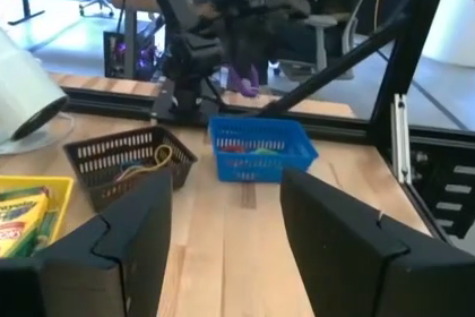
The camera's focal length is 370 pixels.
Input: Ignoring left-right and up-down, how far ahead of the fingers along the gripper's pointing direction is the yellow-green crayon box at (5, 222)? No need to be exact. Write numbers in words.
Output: two hundred twenty-six millimetres
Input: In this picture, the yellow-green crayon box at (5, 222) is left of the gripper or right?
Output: left
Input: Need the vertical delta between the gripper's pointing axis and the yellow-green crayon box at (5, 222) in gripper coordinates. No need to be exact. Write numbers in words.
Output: down: one hundred seventy-seven millimetres
